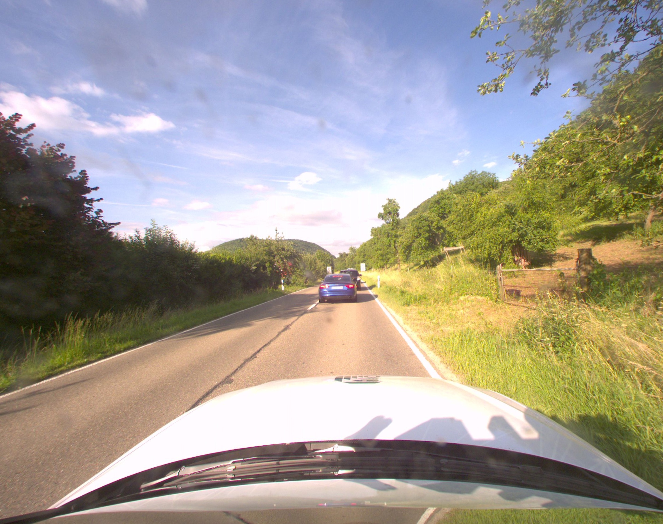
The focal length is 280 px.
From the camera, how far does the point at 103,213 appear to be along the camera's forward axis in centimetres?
871

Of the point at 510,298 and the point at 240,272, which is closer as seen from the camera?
the point at 510,298

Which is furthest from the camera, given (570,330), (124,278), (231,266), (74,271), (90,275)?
(231,266)

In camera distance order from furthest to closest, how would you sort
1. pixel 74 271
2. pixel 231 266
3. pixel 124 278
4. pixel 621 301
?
pixel 231 266
pixel 124 278
pixel 74 271
pixel 621 301

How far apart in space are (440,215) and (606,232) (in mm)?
13954

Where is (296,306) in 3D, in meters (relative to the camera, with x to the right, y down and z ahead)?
(-1.52, 1.96, 12.60)

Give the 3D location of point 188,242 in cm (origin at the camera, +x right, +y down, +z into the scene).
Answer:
(-798, -104, 1658)

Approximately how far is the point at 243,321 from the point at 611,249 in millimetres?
19557

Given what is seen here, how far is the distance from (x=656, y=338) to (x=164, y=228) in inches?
680

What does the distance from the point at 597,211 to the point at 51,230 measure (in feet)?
77.4

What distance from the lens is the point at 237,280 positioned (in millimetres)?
23565

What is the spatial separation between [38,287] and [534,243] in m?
20.5

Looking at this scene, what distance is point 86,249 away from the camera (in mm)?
8540

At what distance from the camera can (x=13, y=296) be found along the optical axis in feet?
25.8

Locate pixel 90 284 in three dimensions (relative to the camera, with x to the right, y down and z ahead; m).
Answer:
(-6.86, 0.65, 8.64)

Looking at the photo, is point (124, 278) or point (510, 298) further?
point (124, 278)

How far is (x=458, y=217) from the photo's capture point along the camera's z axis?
17.5m

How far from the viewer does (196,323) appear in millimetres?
9215

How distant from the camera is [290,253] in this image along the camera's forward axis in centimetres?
3334

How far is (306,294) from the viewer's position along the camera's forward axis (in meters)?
18.9

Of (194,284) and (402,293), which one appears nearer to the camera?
(402,293)

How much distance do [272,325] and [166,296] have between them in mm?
9494

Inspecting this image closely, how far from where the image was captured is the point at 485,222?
15.2 m
